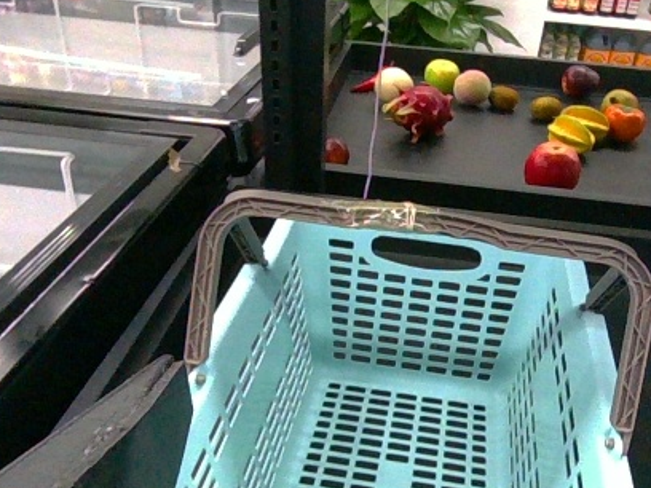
- pixel (x=174, y=468)/pixel (x=308, y=72) farther from lens: pixel (x=308, y=72)
- nearer the camera, pixel (x=639, y=120) or pixel (x=133, y=206): pixel (x=133, y=206)
- Euclidean pixel (x=390, y=322)–pixel (x=308, y=72): 14.9 inches
- pixel (x=390, y=322) camera range: 26.6 inches
- pixel (x=133, y=206) ↔ pixel (x=130, y=367) distance: 7.3 inches
- camera depth of pixel (x=130, y=367): 24.8 inches
- pixel (x=568, y=77) observed depth: 59.6 inches
